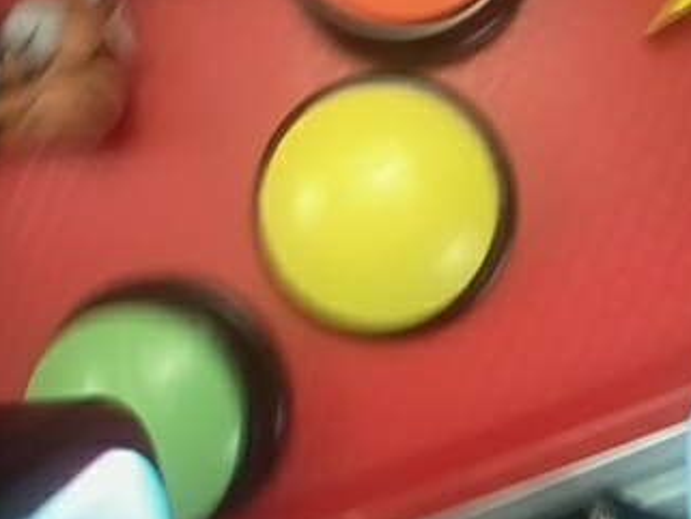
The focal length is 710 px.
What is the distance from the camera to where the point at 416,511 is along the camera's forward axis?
0.243 m

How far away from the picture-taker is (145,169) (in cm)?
26.0

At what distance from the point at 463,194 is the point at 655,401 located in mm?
96

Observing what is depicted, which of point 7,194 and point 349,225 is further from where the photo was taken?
point 7,194

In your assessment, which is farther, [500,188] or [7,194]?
[7,194]

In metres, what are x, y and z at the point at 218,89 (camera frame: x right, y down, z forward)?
(-0.046, -0.060, 0.256)

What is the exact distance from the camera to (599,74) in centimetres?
23.7

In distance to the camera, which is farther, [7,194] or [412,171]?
[7,194]

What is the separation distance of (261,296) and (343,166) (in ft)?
0.206

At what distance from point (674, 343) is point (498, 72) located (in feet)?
0.371

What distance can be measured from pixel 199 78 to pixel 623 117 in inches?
5.95

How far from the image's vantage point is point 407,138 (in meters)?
0.215

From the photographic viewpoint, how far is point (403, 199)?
215 millimetres

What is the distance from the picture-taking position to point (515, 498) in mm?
239

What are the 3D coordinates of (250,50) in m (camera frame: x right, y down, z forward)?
(-0.034, -0.074, 0.253)

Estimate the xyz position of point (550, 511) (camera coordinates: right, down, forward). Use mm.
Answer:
(67, 84, 236)

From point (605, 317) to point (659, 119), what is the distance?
7.2 cm

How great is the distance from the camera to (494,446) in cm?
24.2

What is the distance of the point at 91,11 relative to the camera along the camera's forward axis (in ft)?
0.784

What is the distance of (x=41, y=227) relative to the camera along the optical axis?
267mm
